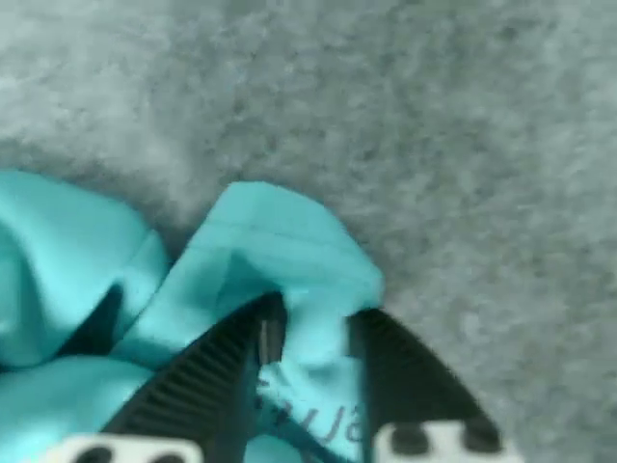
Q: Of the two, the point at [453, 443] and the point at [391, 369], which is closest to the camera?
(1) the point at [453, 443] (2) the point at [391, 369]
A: 1
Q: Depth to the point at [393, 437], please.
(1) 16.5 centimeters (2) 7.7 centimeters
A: 2
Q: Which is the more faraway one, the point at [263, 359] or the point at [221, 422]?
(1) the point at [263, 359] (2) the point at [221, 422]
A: 1
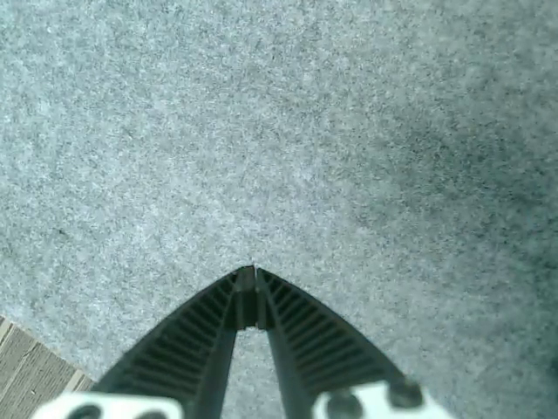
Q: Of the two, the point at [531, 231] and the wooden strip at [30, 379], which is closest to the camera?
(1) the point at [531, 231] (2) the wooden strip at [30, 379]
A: 1
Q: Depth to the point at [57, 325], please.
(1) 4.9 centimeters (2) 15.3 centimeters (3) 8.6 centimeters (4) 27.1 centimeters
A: 4
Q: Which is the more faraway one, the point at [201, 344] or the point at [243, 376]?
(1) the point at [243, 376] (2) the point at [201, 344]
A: 1
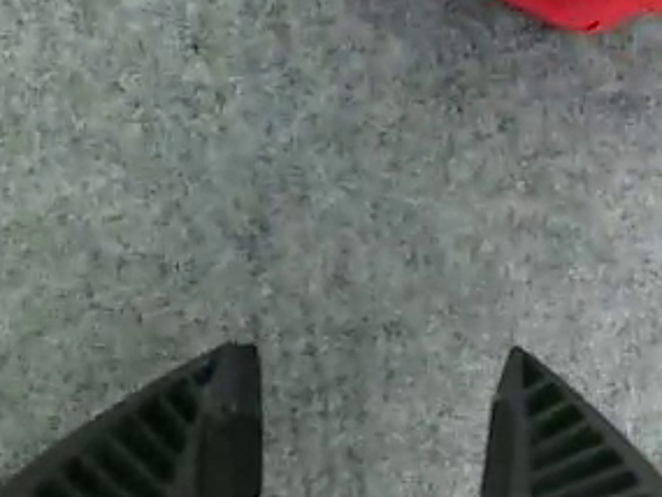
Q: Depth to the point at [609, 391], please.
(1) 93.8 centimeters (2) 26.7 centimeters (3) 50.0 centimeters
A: 2
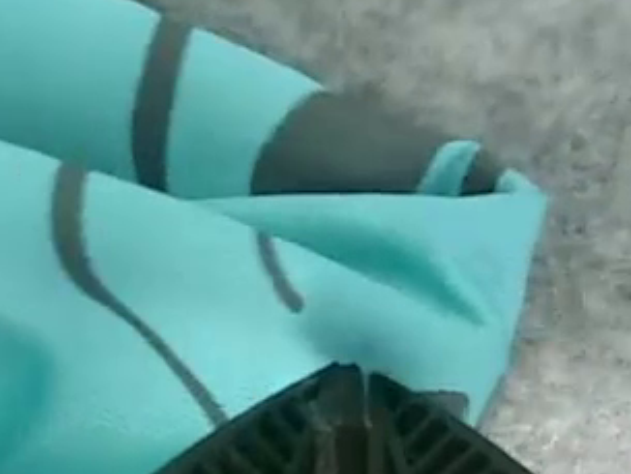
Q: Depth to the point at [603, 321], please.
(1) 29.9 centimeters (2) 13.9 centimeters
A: 2
